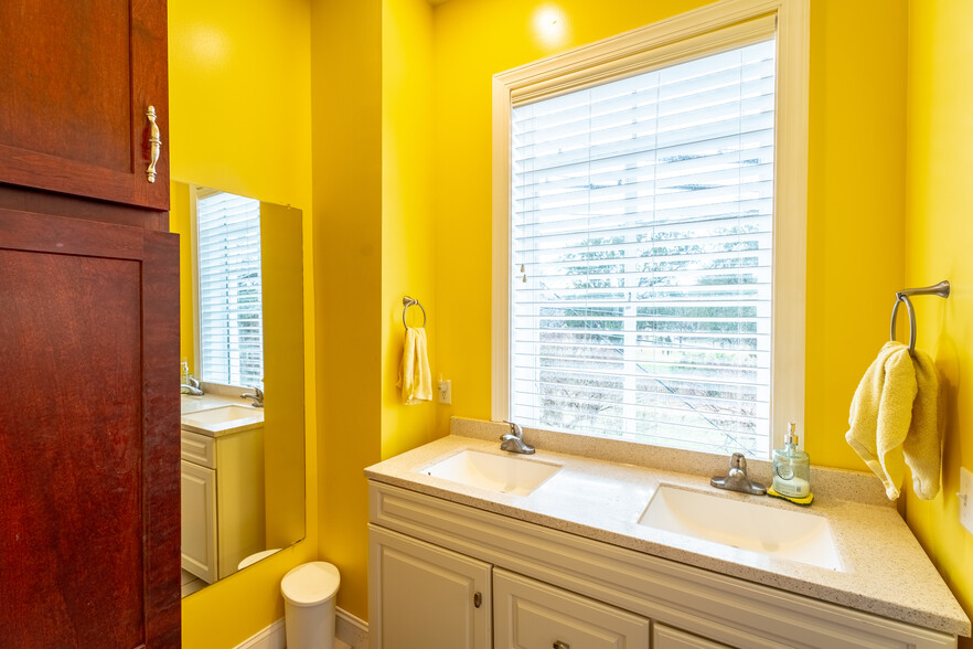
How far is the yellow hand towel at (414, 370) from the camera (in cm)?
184.6
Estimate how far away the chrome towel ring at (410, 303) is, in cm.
191.0
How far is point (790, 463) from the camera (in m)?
1.295
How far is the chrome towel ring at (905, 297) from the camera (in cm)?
96.5
